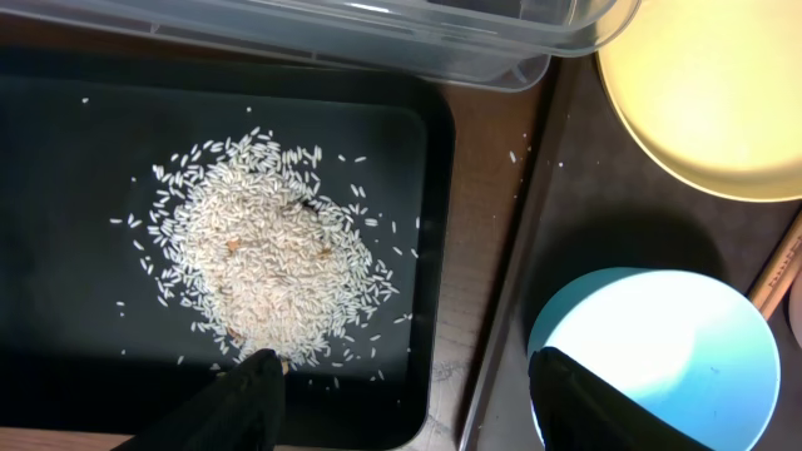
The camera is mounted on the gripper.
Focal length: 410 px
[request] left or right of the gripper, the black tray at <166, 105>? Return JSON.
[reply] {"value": "left"}
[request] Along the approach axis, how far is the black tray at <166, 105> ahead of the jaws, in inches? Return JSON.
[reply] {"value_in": 6}
